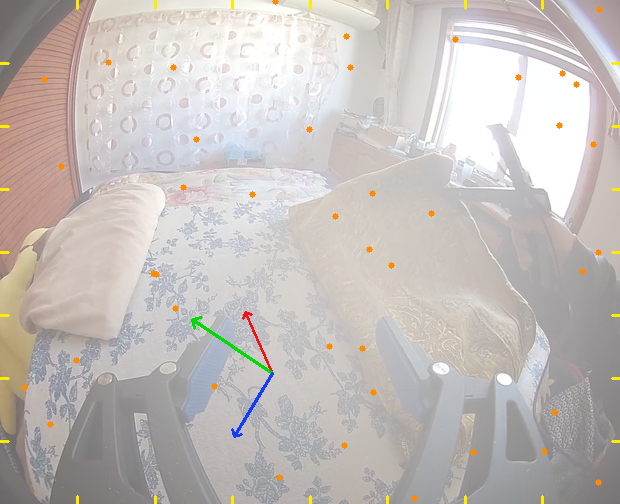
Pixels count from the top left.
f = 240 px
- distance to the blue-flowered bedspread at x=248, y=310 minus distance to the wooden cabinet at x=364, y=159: -62.4 inches.
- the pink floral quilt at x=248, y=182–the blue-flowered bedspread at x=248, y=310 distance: 43.2 inches.
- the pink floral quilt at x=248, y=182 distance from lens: 46.5 inches.
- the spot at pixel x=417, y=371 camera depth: 2.8 inches.
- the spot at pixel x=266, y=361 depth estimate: 6.8 inches.
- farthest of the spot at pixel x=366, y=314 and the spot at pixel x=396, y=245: The spot at pixel x=396, y=245.
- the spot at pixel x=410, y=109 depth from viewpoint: 64.2 inches.
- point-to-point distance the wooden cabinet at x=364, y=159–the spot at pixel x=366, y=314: 73.6 inches.
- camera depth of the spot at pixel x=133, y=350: 5.8 inches.
